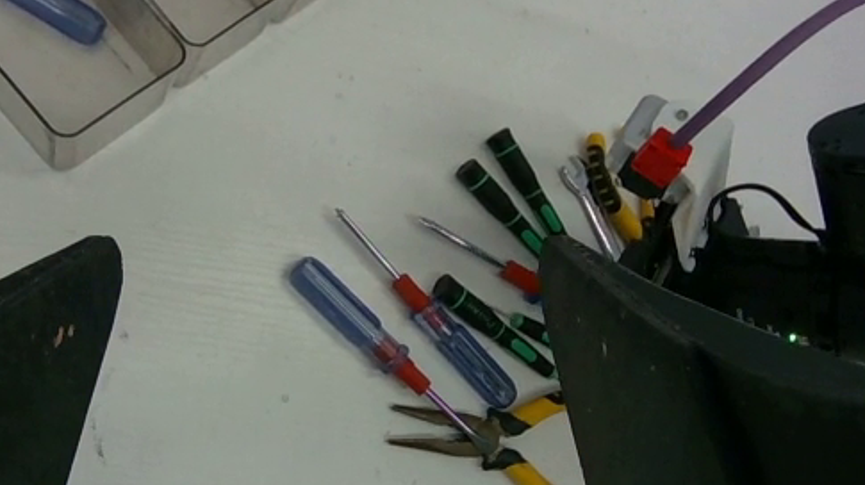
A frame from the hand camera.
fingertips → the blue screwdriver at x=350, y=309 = 25 cm.
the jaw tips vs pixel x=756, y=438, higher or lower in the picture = Higher.
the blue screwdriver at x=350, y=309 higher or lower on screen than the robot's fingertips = Lower.
